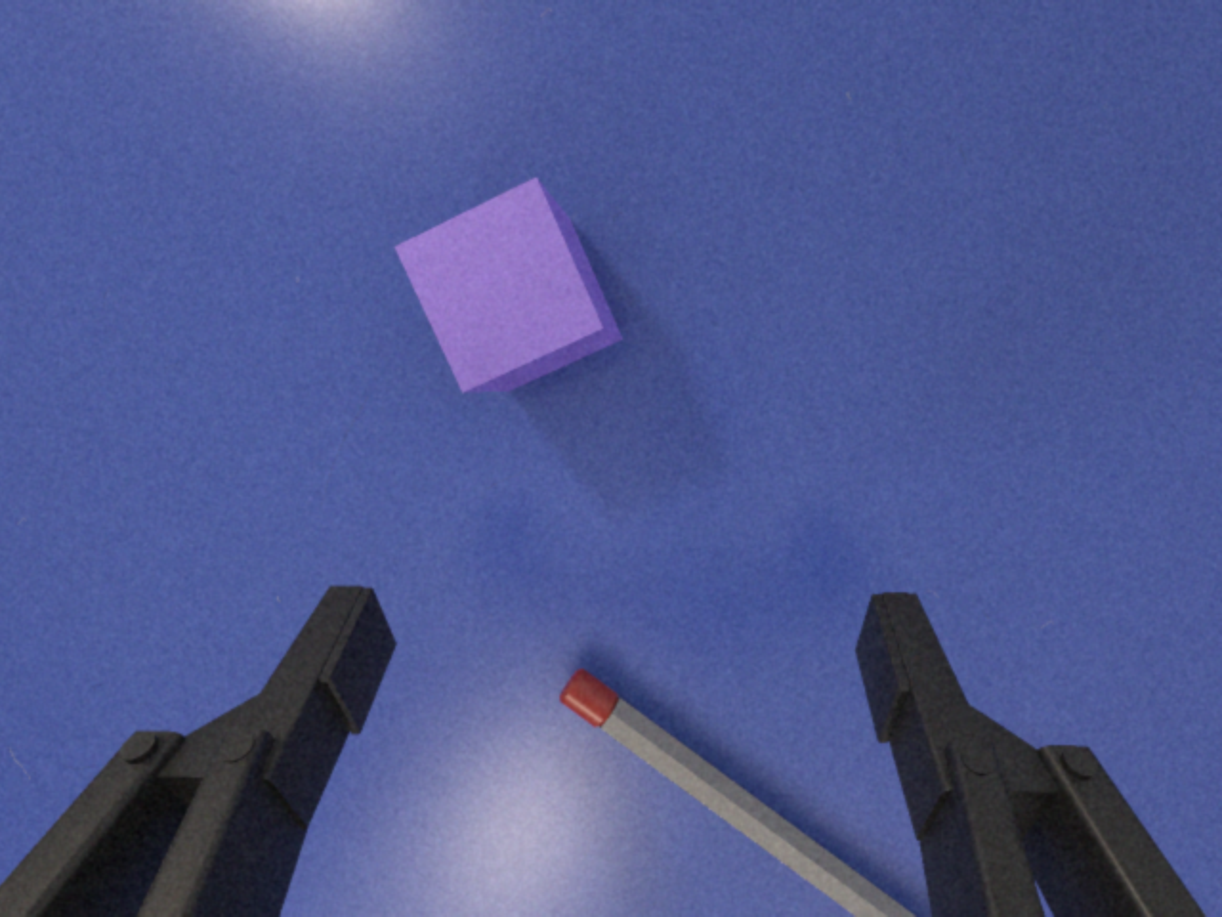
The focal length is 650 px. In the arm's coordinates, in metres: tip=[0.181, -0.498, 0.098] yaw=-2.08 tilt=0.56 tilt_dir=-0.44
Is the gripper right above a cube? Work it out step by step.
Cube: pixel (508, 291)
Where the gripper would land: (642, 561)
Gap right in the image ≈ -0.025 m
Gap up in the image ≈ 0.065 m
Image right, in the arm's axes = (cos(yaw), sin(yaw)) = (cos(-2.08), sin(-2.08)) = (-0.487, -0.873)
Image up, in the arm's axes = (-sin(yaw), cos(yaw)) = (0.873, -0.487)
Move = gap right × image right + gap up × image up = -0.025 × (-0.487, -0.873) + 0.065 × (0.873, -0.487) = (0.069, -0.010) m
Goal = tip + move = (0.181, -0.498) + (0.069, -0.010) = (0.250, -0.508) m
Length of the move = √(0.069² + (-0.010)²) = 0.070 m
Lined up (within 0.02 m)? 0.070 ≥ 0.02, so no
